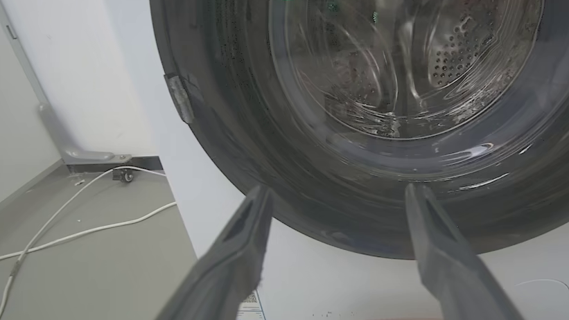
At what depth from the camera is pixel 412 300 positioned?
483 mm

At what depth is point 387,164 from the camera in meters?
0.398

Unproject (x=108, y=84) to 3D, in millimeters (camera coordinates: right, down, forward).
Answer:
(-497, -215, 1068)

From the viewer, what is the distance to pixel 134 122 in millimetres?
1115

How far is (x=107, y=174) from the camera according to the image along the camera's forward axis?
1.210 metres

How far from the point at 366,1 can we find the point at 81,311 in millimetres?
781

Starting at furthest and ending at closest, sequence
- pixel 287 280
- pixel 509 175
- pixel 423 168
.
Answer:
pixel 287 280, pixel 423 168, pixel 509 175

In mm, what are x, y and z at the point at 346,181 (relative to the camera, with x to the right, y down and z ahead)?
(69, 25, 377)

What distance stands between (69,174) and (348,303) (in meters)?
1.113

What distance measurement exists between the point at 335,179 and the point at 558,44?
26.7 cm

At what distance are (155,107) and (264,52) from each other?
13.3 centimetres

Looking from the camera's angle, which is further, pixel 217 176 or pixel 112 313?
pixel 112 313

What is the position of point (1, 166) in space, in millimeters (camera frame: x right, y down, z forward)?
(-745, 19, 1006)

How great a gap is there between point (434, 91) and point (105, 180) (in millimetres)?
1114

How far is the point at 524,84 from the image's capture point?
338 millimetres

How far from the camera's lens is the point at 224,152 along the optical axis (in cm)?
36.8

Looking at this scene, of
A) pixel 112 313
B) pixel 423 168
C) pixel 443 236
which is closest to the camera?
pixel 443 236

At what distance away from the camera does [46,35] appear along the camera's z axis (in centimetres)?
102.8

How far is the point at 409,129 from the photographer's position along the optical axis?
39.4 cm

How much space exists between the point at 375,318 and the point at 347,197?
265 millimetres

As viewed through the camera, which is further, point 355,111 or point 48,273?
point 48,273

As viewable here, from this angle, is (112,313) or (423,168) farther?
(112,313)

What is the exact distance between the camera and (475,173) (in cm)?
34.8
